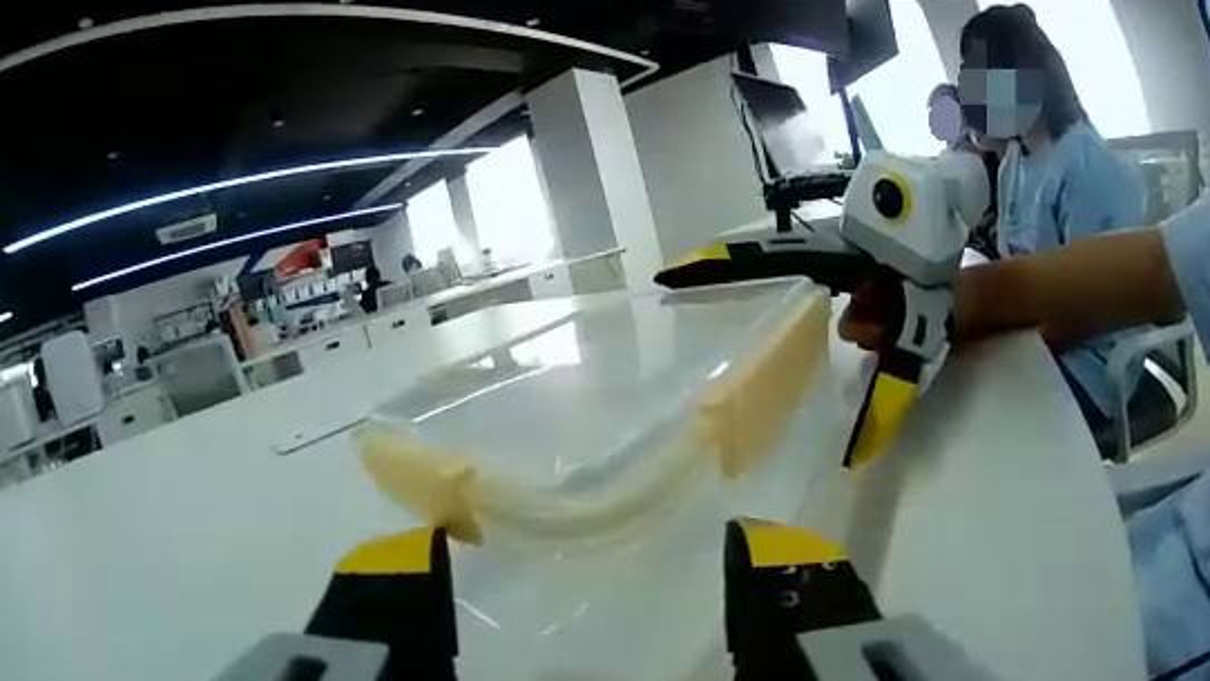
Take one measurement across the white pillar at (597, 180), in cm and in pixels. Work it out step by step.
True size ~ 96.4 cm
Edges: (546, 194), (639, 170)
Size in the image = sqrt((639 - 546)**2 + (194 - 170)**2) = 96 px
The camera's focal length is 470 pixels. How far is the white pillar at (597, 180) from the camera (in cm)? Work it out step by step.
Depth = focal length * true size / size in the image = 470 * 96.4 / 96 = 472.0 cm
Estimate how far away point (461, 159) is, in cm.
550.4
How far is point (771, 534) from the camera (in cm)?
9.2
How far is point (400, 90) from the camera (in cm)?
378.2
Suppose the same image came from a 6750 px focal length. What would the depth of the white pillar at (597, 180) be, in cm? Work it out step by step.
Depth = focal length * true size / size in the image = 6750 * 96.4 / 96 = 6778.1 cm
